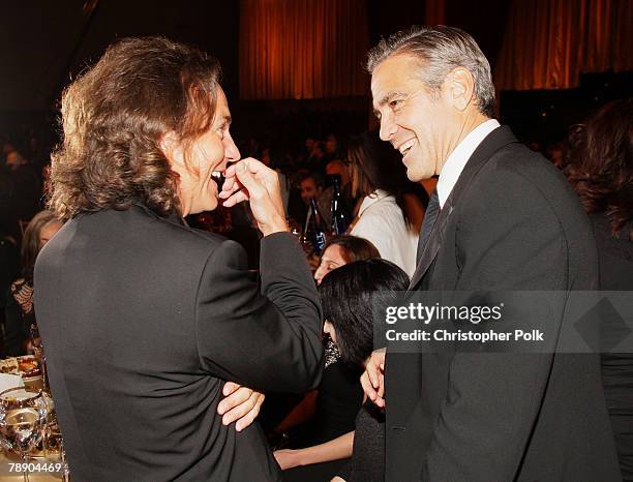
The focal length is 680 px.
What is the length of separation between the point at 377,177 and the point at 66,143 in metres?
2.55

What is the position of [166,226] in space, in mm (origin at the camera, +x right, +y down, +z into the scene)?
(-237, -24, 1072)

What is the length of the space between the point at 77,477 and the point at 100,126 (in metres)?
0.61

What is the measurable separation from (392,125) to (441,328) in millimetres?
504

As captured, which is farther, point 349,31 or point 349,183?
point 349,31

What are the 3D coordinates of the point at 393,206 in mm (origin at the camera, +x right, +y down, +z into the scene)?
(401, -180, 3549)

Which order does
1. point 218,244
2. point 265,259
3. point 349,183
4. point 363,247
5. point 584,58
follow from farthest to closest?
point 584,58, point 349,183, point 363,247, point 265,259, point 218,244

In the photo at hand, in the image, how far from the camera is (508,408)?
3.71ft

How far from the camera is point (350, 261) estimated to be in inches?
115

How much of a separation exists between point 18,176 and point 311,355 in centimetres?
581

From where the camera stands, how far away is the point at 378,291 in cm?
218

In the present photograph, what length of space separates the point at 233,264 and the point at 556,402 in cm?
65

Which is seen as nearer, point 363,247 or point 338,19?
point 363,247

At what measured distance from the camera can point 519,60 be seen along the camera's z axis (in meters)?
8.59

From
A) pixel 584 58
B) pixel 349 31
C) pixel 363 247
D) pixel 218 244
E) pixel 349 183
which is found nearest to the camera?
pixel 218 244

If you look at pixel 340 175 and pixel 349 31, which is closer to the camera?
pixel 340 175

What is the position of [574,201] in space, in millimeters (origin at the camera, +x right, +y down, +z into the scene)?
(451, -70, 1192)

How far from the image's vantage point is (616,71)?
793 centimetres

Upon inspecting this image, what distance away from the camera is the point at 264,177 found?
4.63 feet

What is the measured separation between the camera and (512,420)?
1.13 meters

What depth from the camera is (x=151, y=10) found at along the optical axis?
1118 cm

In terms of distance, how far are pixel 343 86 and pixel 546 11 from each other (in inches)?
153

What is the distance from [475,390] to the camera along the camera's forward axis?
114 cm
